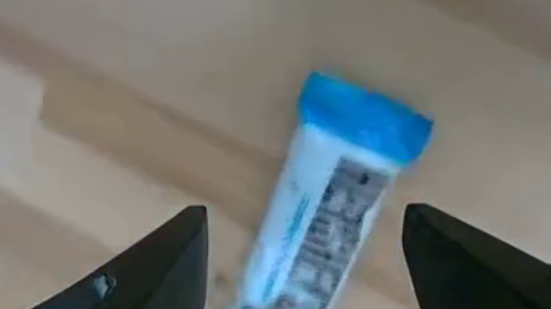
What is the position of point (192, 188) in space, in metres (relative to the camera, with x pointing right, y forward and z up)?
(-0.025, 0.151, -0.010)

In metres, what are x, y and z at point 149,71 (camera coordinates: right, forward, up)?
(-0.036, 0.140, 0.024)

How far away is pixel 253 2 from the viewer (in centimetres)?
12.6

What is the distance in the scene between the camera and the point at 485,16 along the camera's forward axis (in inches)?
4.52

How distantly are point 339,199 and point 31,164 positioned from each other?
101 millimetres

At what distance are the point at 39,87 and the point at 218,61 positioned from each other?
59 millimetres

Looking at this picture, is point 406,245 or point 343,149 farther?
point 343,149

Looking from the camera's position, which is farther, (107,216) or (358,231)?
(107,216)

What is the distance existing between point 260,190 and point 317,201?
1.8 centimetres

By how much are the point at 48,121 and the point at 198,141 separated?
5.0 centimetres

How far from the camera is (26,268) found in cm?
18.0

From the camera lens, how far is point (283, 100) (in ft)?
0.44

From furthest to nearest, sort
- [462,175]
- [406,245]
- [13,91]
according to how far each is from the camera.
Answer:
1. [13,91]
2. [462,175]
3. [406,245]

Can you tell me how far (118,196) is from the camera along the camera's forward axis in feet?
0.52

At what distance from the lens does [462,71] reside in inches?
4.74

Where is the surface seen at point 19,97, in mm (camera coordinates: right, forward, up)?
(-80, 154, 18)

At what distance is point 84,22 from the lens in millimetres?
139

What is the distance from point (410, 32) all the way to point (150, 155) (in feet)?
0.27

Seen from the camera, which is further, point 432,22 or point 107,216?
point 107,216

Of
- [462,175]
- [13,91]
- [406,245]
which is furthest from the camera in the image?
[13,91]

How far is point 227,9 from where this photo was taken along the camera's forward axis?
0.422 feet

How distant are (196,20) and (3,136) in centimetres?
7.9

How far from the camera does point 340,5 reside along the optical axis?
12.2 cm
